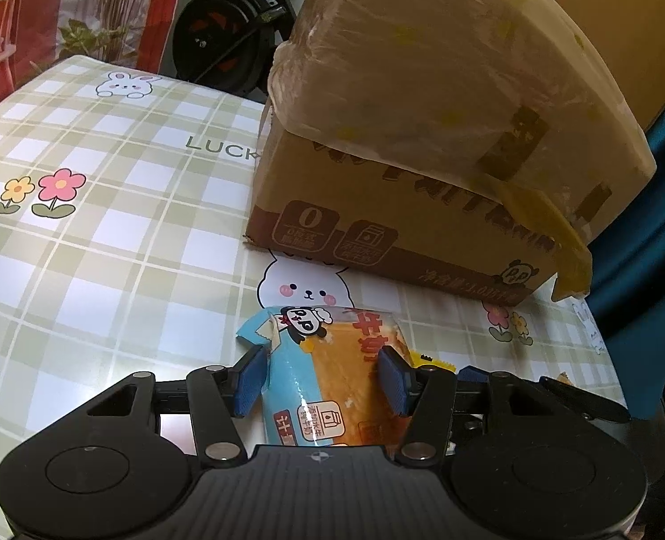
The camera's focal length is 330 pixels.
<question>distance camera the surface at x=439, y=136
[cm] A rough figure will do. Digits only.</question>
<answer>16</answer>
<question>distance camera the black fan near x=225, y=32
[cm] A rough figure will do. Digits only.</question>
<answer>91</answer>
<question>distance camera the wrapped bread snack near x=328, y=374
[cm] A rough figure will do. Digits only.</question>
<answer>14</answer>
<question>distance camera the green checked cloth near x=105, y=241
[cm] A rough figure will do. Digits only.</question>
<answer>18</answer>
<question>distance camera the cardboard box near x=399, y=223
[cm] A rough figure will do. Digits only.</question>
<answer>22</answer>
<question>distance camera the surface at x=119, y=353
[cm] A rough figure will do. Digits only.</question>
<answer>15</answer>
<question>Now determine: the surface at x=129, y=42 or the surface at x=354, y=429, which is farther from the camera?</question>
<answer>surface at x=129, y=42</answer>
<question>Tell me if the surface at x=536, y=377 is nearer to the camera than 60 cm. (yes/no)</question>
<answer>yes</answer>
